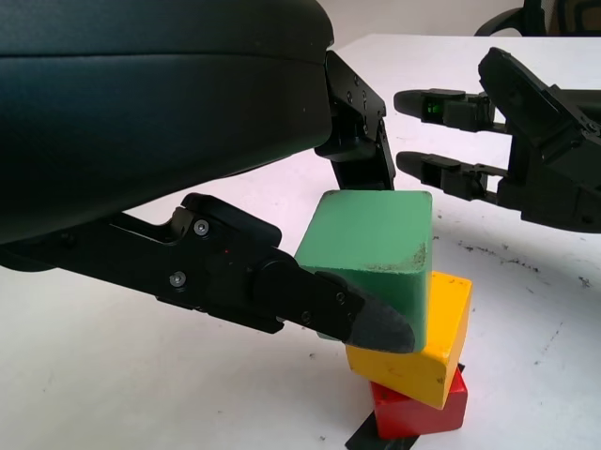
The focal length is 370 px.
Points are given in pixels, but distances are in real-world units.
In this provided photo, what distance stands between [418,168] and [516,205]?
7.5cm

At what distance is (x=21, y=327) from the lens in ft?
1.14

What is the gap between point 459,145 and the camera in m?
0.40

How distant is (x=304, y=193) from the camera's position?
41.5cm

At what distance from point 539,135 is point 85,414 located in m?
0.34

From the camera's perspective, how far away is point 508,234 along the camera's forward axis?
300mm

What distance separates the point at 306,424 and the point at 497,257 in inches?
7.45

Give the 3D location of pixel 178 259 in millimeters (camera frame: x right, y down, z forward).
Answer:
(-28, 9, 84)

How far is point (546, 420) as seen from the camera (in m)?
0.20

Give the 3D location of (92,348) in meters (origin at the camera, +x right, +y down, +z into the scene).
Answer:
(-0.179, 0.110, 0.314)

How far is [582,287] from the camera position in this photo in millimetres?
253

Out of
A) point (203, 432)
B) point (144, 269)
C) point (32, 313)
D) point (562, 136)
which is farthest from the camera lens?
point (32, 313)

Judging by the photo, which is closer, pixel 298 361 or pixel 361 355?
pixel 361 355

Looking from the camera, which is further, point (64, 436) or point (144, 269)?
point (64, 436)

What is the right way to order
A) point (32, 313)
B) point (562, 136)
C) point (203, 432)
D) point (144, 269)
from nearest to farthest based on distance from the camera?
point (144, 269) < point (562, 136) < point (203, 432) < point (32, 313)

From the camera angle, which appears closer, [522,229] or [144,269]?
[144,269]

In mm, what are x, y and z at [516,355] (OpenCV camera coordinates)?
(136, 85, 231)

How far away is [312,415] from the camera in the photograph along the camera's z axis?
0.772 ft

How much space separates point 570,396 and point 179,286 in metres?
0.23

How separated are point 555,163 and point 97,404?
1.099 feet

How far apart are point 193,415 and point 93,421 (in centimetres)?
7.9

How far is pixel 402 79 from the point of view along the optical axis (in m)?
0.56

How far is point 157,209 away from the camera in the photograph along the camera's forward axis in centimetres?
43.6
